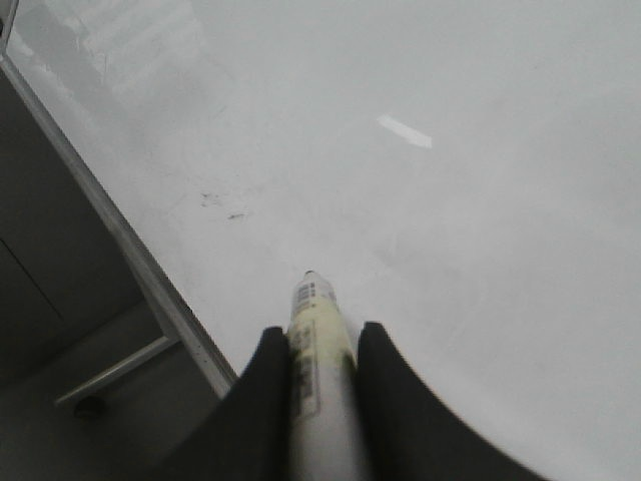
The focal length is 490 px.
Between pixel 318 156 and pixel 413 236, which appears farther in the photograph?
pixel 318 156

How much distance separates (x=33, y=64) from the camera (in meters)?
0.576

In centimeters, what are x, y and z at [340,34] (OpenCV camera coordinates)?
(0.8, -10.5, 26.4)

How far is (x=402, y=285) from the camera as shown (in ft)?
0.768

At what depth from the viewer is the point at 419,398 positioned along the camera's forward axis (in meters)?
0.082

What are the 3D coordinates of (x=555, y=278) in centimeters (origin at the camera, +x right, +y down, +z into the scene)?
(8.9, 1.8, 19.0)

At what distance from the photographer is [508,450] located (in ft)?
0.656

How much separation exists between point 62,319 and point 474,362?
4.255 feet

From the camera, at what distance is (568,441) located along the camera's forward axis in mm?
185

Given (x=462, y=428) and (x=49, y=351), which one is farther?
(x=49, y=351)

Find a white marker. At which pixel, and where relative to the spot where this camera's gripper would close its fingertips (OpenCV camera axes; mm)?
[311, 350], offset (-3, -7, -17)

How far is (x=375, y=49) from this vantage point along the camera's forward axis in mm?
249

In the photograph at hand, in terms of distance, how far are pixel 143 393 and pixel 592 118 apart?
1274 millimetres

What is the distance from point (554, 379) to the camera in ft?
0.620

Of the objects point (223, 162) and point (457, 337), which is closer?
point (457, 337)

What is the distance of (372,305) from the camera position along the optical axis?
245 millimetres

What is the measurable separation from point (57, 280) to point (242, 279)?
1.060 meters

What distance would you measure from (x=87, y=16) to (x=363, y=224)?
15.72 inches
